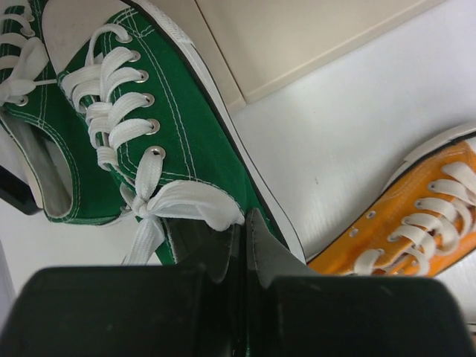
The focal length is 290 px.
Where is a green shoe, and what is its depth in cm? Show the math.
Position in the image: (134, 77)
Edge pixels: (98, 159), (227, 112)
Span in pixels = √((227 - 98)² + (159 - 112)²) = 137 px
Physical span ≈ 7.4 cm
Distance = focal length · physical span / span in pixels = 290 · 7.4 / 137 = 15.7 cm
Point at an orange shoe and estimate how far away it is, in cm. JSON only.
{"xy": [417, 230], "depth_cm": 19.1}
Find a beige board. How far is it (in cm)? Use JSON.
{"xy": [273, 41], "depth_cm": 25.3}
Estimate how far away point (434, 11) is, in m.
0.257
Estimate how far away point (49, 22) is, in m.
0.189
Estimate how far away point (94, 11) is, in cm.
17.2
